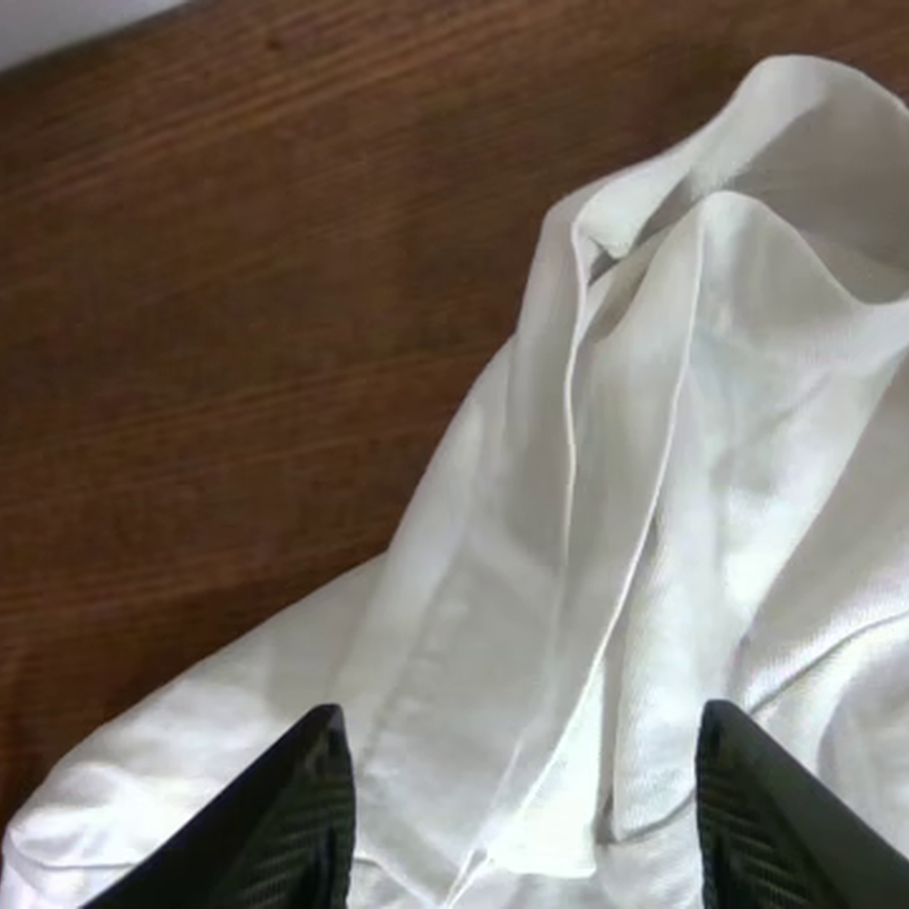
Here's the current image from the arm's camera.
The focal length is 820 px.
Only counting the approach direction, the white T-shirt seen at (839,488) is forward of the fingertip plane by 5 centimetres.
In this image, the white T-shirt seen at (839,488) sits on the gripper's right.
